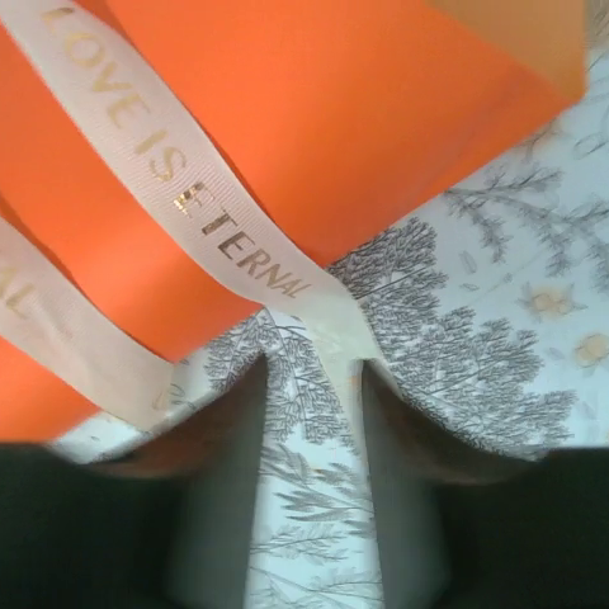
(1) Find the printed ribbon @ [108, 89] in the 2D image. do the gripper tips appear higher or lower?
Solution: lower
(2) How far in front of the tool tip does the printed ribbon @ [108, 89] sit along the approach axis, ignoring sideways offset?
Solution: 0.039 m
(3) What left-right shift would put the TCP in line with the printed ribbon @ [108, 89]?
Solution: left 0.051 m
